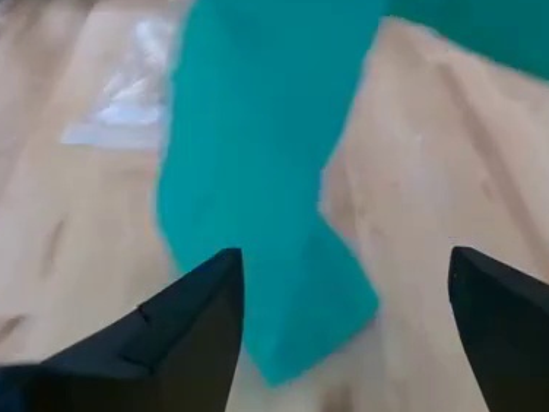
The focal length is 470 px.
Prompt: So how far away from us is the point at (332, 355) in this picture?
1: 46.7 cm 2: 22.0 cm
Response: 2

Prompt: So how far away from us is the point at (336, 234) in this picture?
1: 57.9 cm 2: 17.9 cm 3: 26.5 cm 4: 39.1 cm
Response: 3

Prompt: So how far away from us is the point at (459, 216) in this picture?
1: 27.5 cm 2: 58.6 cm 3: 12.9 cm
Response: 1

Prompt: So how far away from us is the point at (228, 383) in this picture?
1: 4.5 cm 2: 9.1 cm
Response: 2

Prompt: So how far away from us is the point at (418, 275) in this picture?
1: 24.8 cm 2: 17.5 cm
Response: 1

